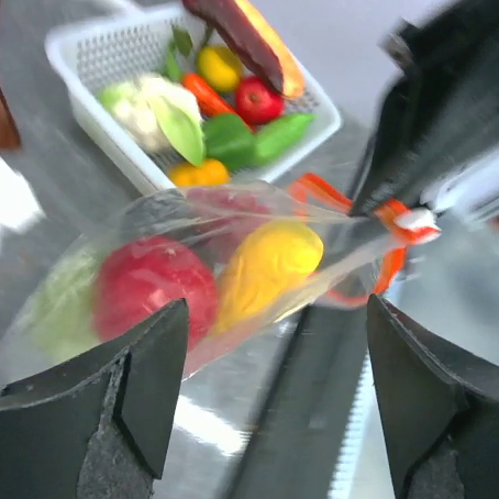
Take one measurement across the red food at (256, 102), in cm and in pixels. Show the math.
Physical size ≈ 7.1 cm
Opposite edges: (239, 85), (273, 119)
Size in pixels = √((273 − 239)² + (119 − 85)²) = 48 px
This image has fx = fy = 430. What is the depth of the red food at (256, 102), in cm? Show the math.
Distance = focal length × physical size / size in pixels = 430 × 7.1 / 48 = 63.6 cm
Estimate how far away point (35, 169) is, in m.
0.488
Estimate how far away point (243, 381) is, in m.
0.514
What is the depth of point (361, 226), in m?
0.211
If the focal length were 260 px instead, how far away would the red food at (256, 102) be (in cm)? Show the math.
Distance = focal length × physical size / size in pixels = 260 × 7.1 / 48 = 38.5 cm
